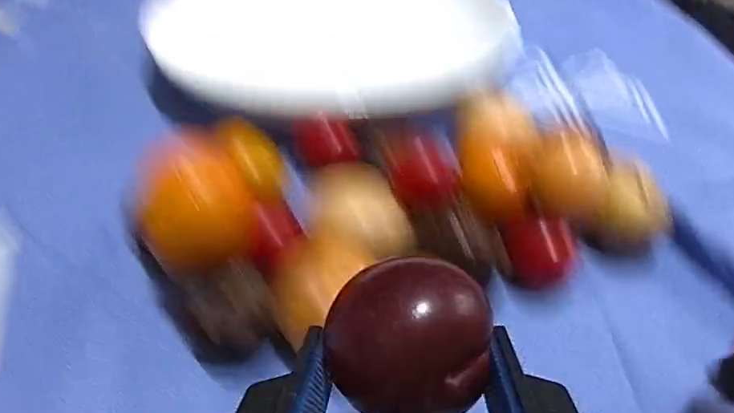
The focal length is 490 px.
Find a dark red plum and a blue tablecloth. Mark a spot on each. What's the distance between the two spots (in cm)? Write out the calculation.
Dark red plum: pixel (408, 339), depth ≈ 10.0 cm
Blue tablecloth: pixel (13, 139), depth ≈ 24.4 cm
Gap in the image plane ≈ 26.7 cm
Depth gap = 24.4 − 10.0 = 14.4 cm
Total distance = √(gap in the image plane² + depth gap²) = √(26.7² + 14.4²) = 30.3 cm
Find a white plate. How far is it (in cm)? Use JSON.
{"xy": [323, 32], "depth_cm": 33.0}
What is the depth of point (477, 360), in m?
0.106
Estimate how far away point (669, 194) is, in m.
0.256
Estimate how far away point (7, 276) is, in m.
0.184
